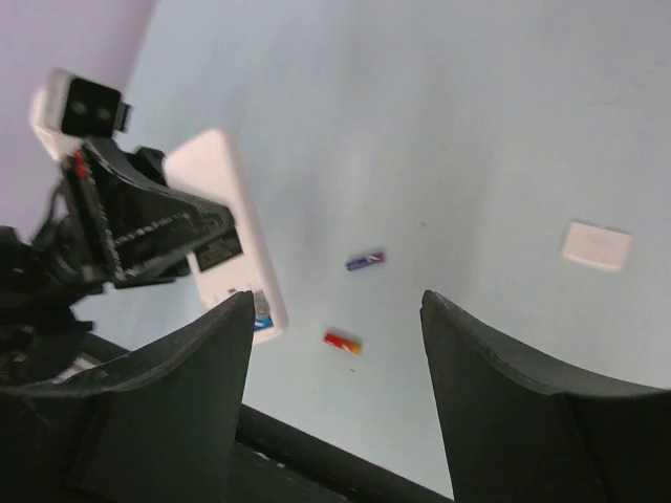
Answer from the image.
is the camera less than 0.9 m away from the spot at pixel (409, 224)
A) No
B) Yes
B) Yes
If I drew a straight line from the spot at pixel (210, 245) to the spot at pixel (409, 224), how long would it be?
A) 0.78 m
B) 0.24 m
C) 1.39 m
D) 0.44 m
B) 0.24 m
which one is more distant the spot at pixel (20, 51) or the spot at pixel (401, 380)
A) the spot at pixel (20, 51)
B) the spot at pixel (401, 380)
A) the spot at pixel (20, 51)
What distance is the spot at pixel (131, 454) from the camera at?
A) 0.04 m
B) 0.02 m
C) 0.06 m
C) 0.06 m
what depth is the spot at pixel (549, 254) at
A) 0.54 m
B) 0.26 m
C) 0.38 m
C) 0.38 m
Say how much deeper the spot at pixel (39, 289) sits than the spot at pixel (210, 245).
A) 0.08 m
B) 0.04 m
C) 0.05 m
C) 0.05 m
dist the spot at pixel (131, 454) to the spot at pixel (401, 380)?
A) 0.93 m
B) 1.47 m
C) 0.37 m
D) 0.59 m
C) 0.37 m
